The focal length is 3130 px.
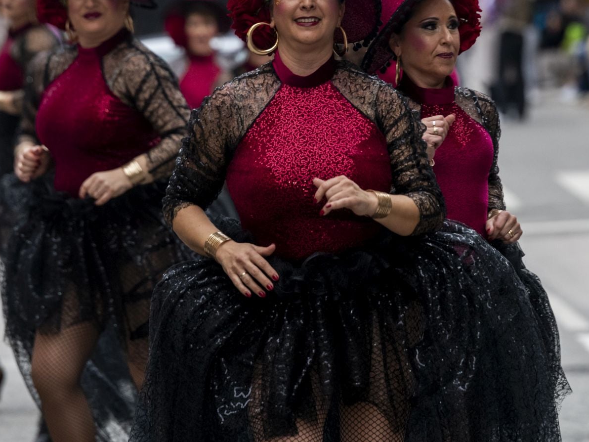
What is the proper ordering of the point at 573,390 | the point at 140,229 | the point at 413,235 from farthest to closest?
the point at 573,390 > the point at 140,229 > the point at 413,235

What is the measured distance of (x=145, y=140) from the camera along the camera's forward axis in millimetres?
10808

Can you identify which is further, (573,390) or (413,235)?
(573,390)

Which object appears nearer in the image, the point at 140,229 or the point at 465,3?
the point at 465,3

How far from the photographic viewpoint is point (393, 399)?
26.0ft

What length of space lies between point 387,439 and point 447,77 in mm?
1568

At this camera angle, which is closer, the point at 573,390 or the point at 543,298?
the point at 543,298

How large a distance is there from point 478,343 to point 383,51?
1194 mm

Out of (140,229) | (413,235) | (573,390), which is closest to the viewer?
(413,235)

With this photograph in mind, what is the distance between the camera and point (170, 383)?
27.1ft

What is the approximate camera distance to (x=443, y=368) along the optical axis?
7.95 meters

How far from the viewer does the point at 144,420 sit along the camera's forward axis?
8520mm

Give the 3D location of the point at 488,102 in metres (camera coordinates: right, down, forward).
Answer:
(0.57, -0.35, 9.21)

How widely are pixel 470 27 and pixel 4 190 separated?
467 cm

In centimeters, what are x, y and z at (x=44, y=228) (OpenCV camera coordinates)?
(-87, 3, 1090)

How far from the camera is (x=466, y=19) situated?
358 inches

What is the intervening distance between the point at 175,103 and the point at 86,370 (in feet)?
4.67

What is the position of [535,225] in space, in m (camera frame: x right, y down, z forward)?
(1.95, 0.03, 25.35)

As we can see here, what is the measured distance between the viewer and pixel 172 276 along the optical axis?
8368 mm

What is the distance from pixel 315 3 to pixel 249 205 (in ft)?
1.80

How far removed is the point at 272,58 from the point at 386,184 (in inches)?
36.2

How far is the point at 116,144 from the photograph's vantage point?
10.7m

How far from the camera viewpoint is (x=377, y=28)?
8385 mm
